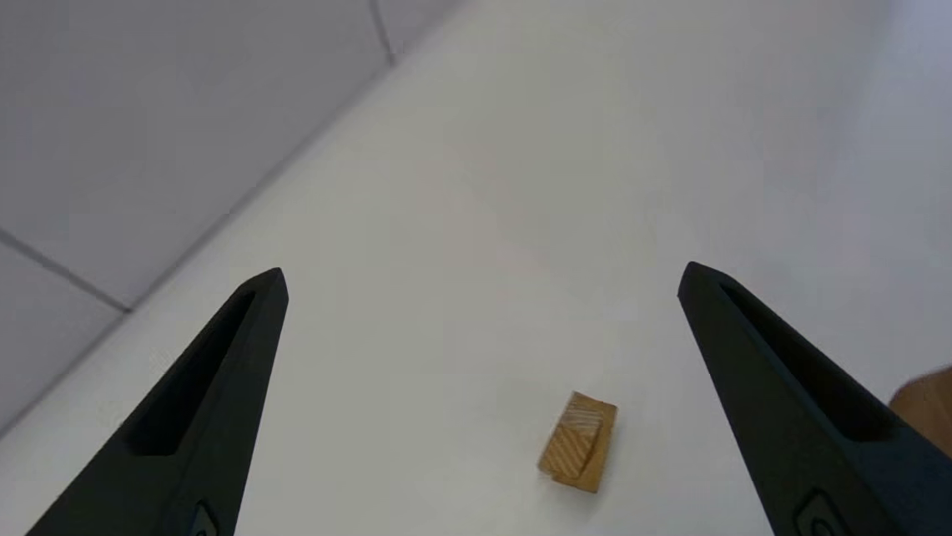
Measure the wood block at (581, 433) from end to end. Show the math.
Physical span ≈ 6.0 cm
Edge pixels: (565, 483), (593, 399)
Span in the image = sqrt((593 - 565)^2 + (483 - 399)^2) = 89 px
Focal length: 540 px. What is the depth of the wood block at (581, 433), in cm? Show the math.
Depth = focal length * physical span / span in the image = 540 * 6.0 / 89 = 36.4 cm
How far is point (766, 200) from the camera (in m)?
0.46
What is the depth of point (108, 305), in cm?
53.0
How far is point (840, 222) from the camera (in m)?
0.44
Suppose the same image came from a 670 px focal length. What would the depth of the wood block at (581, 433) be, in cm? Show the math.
Depth = focal length * physical span / span in the image = 670 * 6.0 / 89 = 45.2 cm
